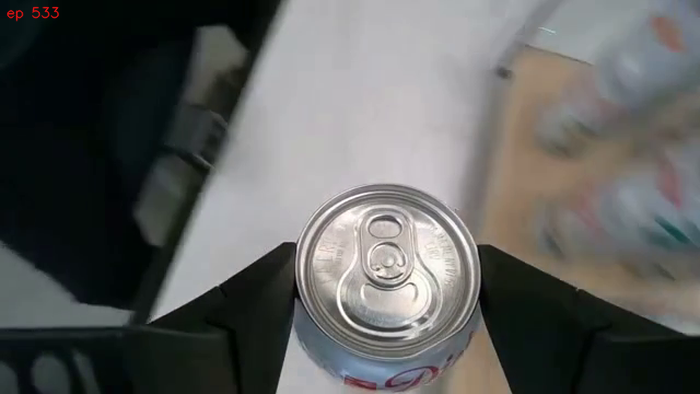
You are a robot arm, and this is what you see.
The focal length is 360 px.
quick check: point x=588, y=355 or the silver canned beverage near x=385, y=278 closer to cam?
In the depth comparison of point x=588, y=355 and the silver canned beverage near x=385, y=278, the closer one is point x=588, y=355.

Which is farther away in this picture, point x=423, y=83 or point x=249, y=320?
Given point x=423, y=83 and point x=249, y=320, the farther one from the lens is point x=423, y=83.

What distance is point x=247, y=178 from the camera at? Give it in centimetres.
From where the picture was taken, point x=247, y=178 is about 34.9 cm away.

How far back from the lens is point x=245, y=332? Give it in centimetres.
Point x=245, y=332 is at a depth of 6.6 cm.

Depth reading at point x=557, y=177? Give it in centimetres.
Point x=557, y=177 has a depth from the camera of 31.1 cm.

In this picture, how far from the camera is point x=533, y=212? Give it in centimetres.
By my estimate, point x=533, y=212 is 30.4 cm from the camera.

